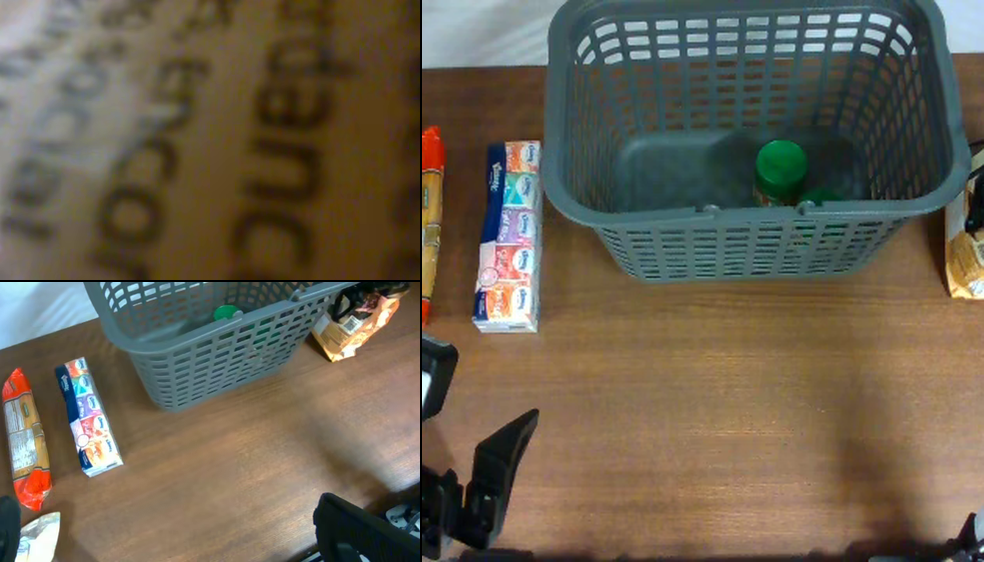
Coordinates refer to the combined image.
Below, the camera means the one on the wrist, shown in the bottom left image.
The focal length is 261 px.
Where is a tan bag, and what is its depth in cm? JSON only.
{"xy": [351, 326], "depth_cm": 57.4}
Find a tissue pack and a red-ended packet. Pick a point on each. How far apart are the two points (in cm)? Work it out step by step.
Tissue pack: pixel (88, 418), depth ~ 53.5 cm
Red-ended packet: pixel (26, 437), depth ~ 53.4 cm
Difference in the image plane ~ 13.4 cm
Depth difference = 53.5 - 53.4 = 0.1 cm
Straight-line distance = sqrt(difference in the image plane**2 + depth difference**2) = sqrt(13.4**2 + 0.1**2) = 13.4 cm
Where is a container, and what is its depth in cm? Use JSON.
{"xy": [217, 362], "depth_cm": 44.5}
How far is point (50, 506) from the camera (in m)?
0.076
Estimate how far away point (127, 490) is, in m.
0.524
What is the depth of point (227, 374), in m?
0.509
